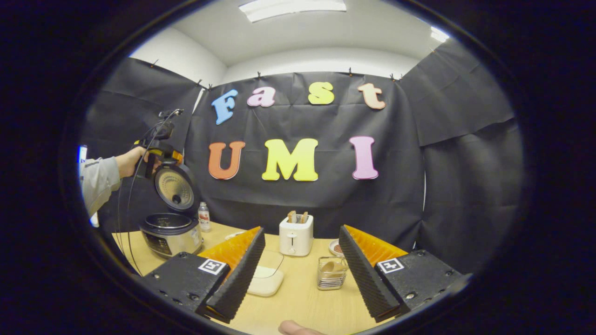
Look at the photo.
Pixel x=302, y=63 sits 1276 mm from the camera.
From the camera, pixel x=328, y=116 is more distant than pixel x=393, y=198 by 174 mm.
A string stretched from pixel x=328, y=116 to pixel x=414, y=142 would measure 646 mm.
From the viewpoint of this photo, pixel x=414, y=142 is 795 mm away.
The distance from the camera to pixel x=272, y=251 is 574 mm.
The 3D distance between pixel x=302, y=63 and pixel x=393, y=198 comes to 1728 mm.
The distance between the lens and pixel x=412, y=217 is 735 mm.
In camera coordinates, pixel x=178, y=130 has a depth of 900 mm.
